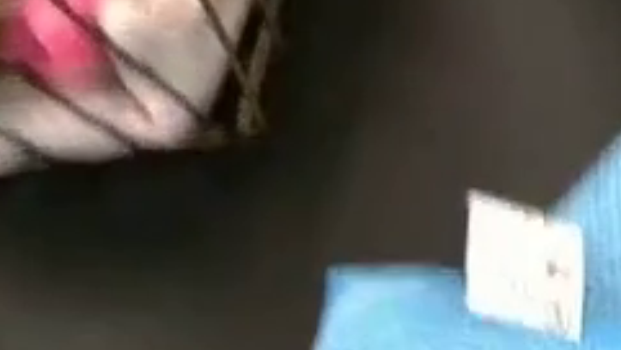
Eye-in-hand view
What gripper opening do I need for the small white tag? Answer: 21 millimetres
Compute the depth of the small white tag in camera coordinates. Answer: 151 millimetres
